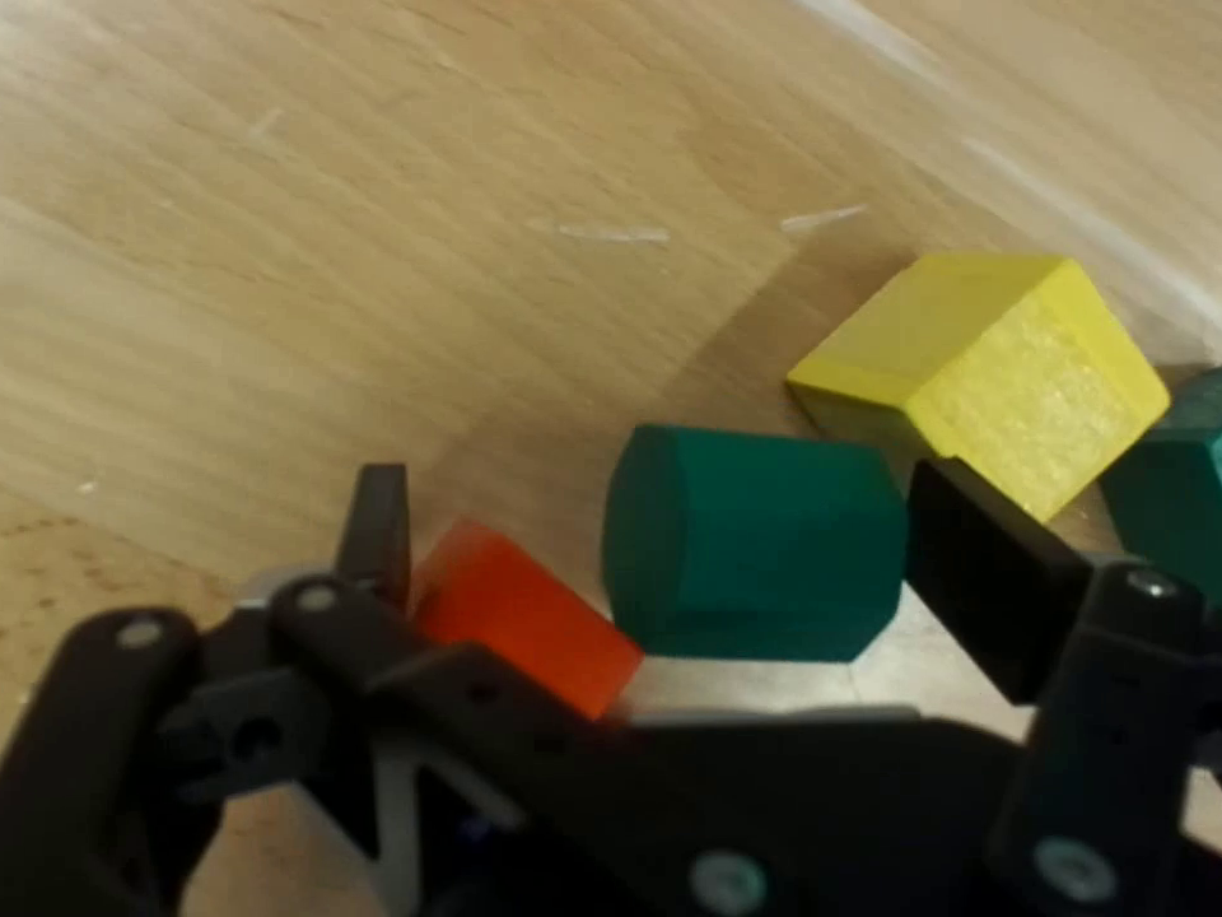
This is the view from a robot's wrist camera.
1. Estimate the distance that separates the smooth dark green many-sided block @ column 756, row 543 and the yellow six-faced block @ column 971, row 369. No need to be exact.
About 2 inches.
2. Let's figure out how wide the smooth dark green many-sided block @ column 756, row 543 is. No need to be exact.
About 2 inches.
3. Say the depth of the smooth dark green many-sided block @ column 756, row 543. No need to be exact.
About 6 inches.
